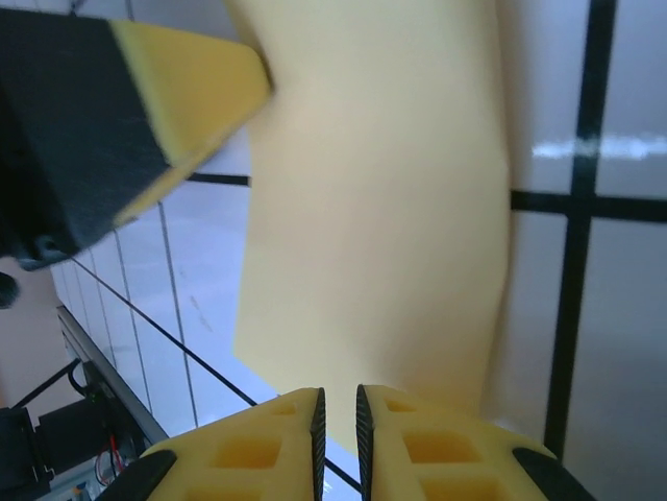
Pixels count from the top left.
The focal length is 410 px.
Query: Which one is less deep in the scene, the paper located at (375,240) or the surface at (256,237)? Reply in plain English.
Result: The paper located at (375,240) is closer to the camera.
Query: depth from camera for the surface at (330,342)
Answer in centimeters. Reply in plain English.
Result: Roughly 13.2 centimeters from the viewpoint.
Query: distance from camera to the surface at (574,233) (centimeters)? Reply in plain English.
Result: Somewhere near 7.2 centimeters.
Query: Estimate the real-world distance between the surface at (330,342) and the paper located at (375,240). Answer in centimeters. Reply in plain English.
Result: My estimate is 4.2 centimeters.
